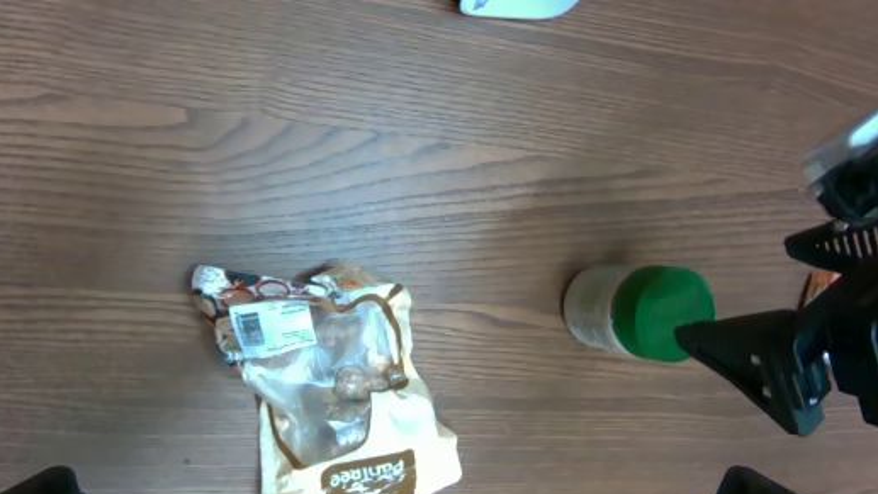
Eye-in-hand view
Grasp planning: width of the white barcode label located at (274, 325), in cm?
The white barcode label located at (274, 325): about 4.8 cm.
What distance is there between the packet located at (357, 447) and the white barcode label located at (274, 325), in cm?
~10.0 cm
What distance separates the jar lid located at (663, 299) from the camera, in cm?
Maybe 36.2 cm.
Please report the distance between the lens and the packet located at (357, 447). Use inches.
I'd estimate 14.6 in.
